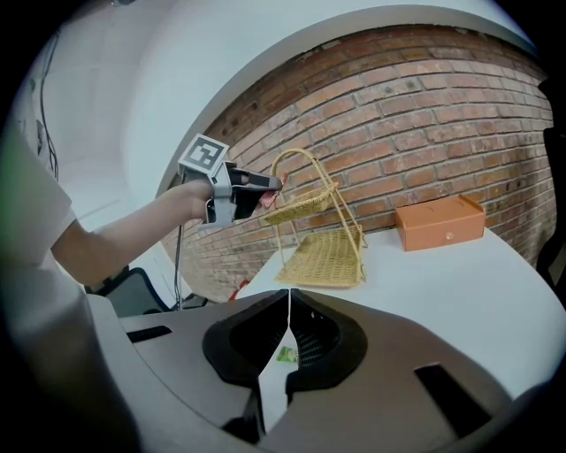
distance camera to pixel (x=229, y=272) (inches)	39
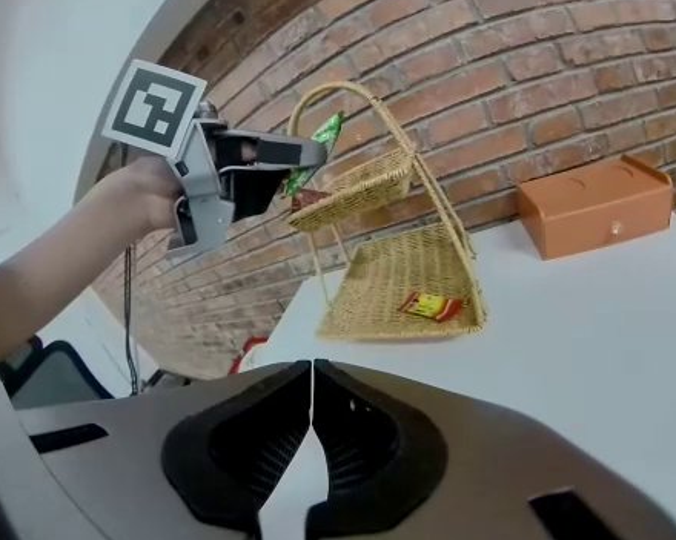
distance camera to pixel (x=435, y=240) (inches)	17
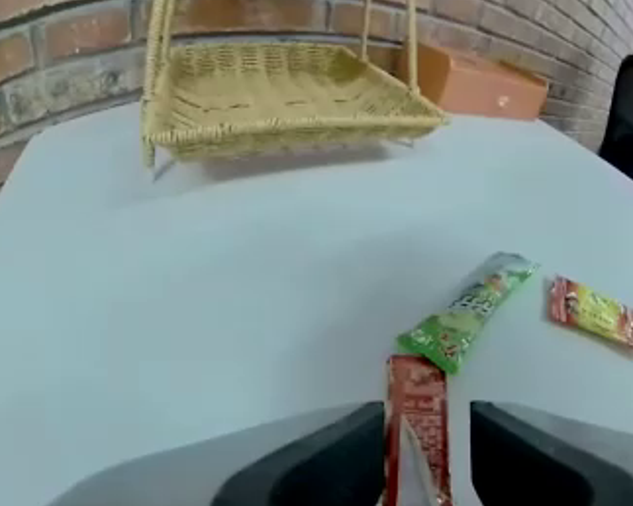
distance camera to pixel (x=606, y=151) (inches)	26
